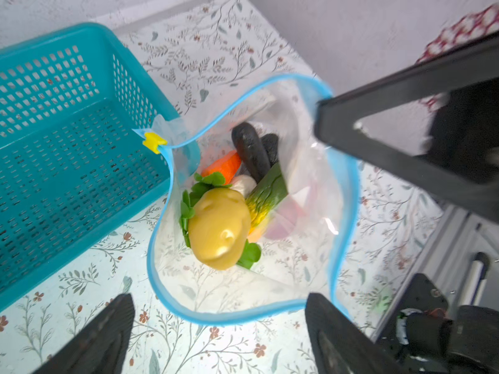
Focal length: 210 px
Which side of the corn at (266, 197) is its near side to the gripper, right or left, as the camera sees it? left
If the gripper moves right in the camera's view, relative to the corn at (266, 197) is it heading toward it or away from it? toward it
